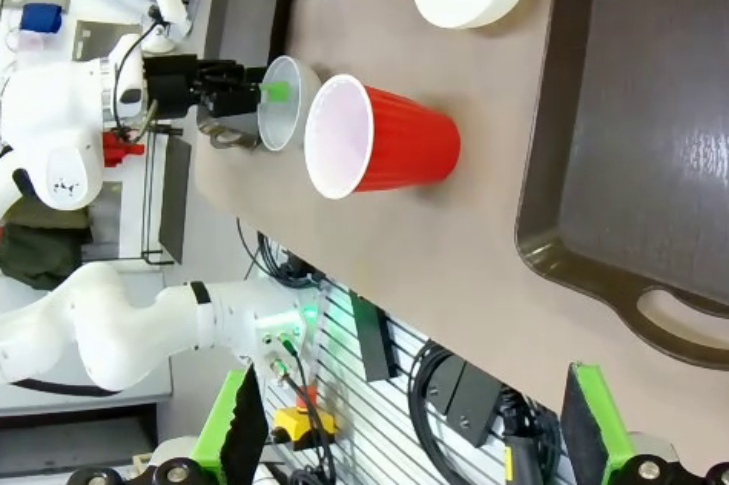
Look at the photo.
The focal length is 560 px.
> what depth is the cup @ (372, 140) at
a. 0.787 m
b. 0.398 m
b. 0.398 m
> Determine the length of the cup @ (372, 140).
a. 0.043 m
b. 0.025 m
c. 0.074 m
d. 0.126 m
d. 0.126 m
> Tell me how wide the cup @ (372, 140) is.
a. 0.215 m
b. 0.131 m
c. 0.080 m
c. 0.080 m
